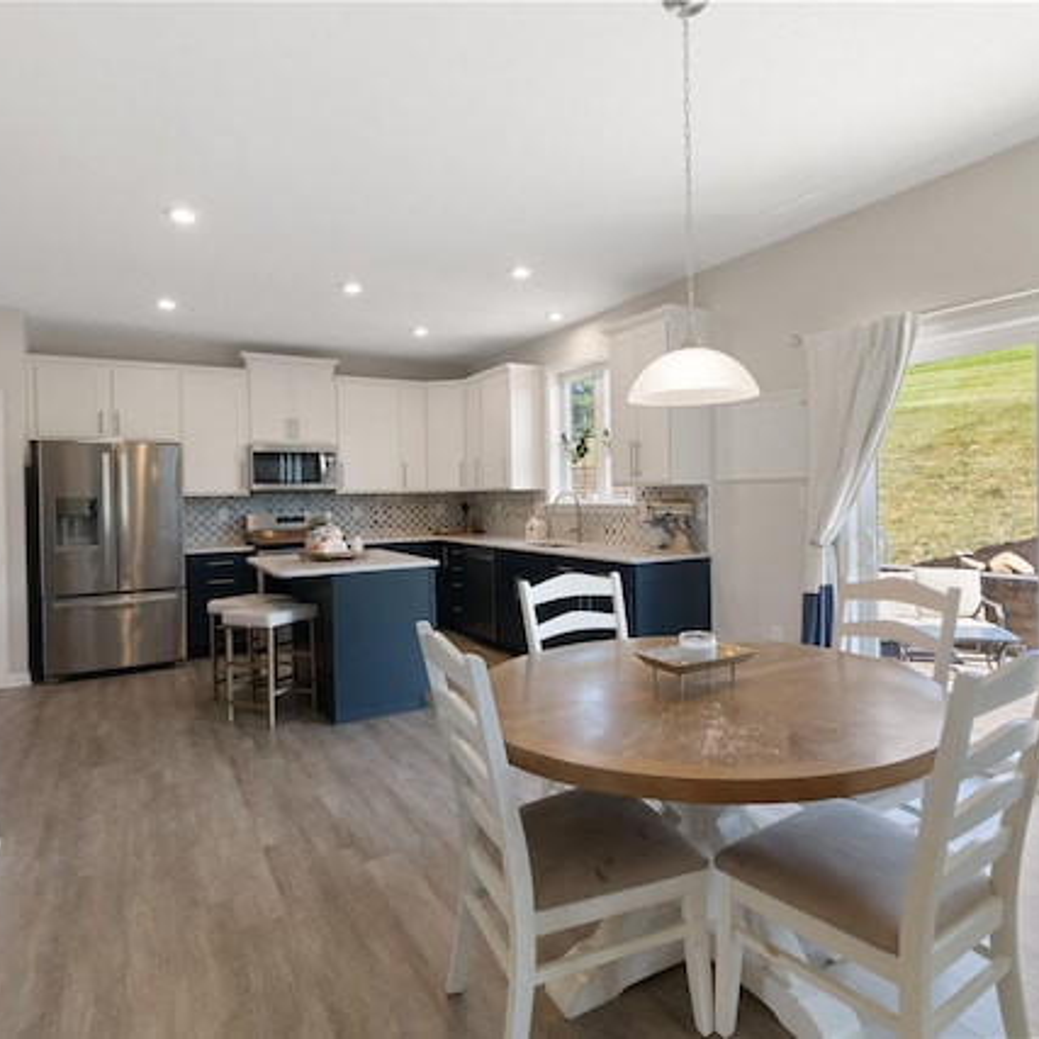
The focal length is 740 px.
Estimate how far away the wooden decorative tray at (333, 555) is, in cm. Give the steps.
Endpoints: (302, 554), (362, 557)
Actual size ≈ 36.0 cm
Apparent size = √((362 − 302)² + (557 − 554)²) = 60 px
Distance from the camera = focal length × actual size / apparent size = 740 × 36.0 / 60 = 444.0 cm
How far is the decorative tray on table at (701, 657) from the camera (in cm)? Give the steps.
Endpoints: (634, 655), (754, 651)
Actual size ≈ 32.2 cm
Apparent size = √((754 − 634)² + (655 − 651)²) = 120 px
Distance from the camera = focal length × actual size / apparent size = 740 × 32.2 / 120 = 198.6 cm
